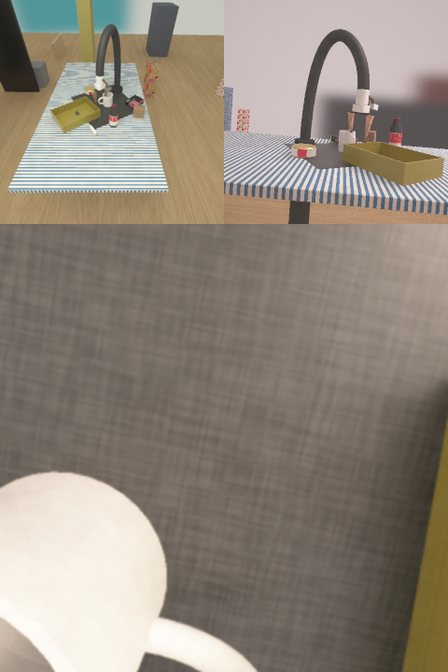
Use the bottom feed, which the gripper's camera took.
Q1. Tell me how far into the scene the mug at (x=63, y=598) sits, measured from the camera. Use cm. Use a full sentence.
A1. In camera coordinates, the mug at (x=63, y=598) has a depth of 11.2 cm.

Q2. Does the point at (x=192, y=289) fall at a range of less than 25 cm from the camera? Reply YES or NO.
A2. YES.

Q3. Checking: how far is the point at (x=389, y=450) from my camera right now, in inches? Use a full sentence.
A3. Relative to the camera, the point at (x=389, y=450) sits at a depth of 6.8 in.

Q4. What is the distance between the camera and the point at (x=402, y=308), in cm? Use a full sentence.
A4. Relative to the camera, the point at (x=402, y=308) sits at a depth of 16.6 cm.

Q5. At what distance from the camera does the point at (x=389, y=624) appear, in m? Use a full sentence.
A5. From where the picture was taken, the point at (x=389, y=624) is about 0.181 m away.

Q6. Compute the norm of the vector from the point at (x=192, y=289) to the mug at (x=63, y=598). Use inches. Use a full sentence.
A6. The real-world distance between the point at (x=192, y=289) and the mug at (x=63, y=598) is approximately 3.8 in.

